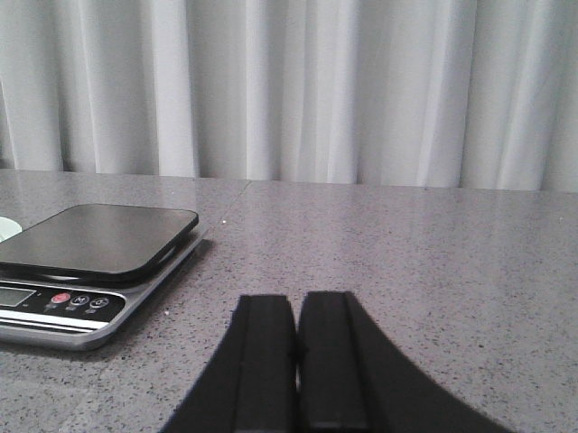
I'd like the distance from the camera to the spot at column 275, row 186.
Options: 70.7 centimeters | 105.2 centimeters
70.7 centimeters
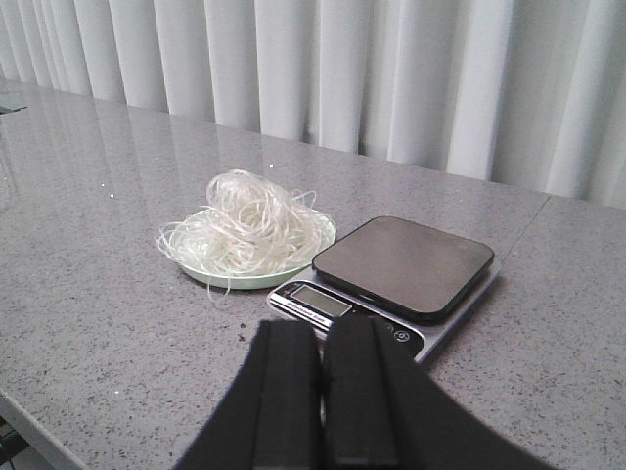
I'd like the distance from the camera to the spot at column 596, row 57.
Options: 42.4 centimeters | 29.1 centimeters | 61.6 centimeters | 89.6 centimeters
61.6 centimeters
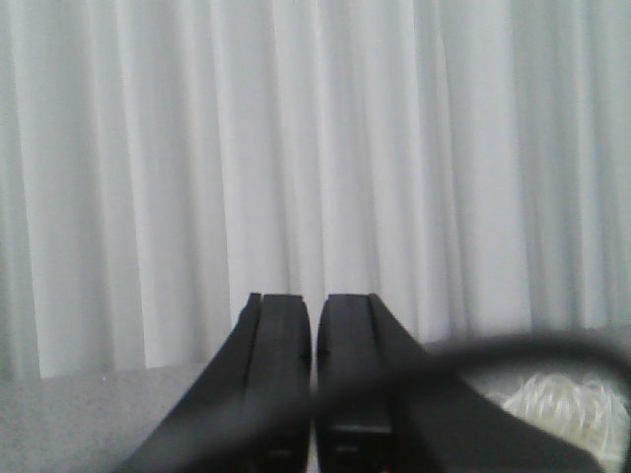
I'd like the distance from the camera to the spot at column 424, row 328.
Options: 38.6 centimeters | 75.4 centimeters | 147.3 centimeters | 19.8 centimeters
75.4 centimeters
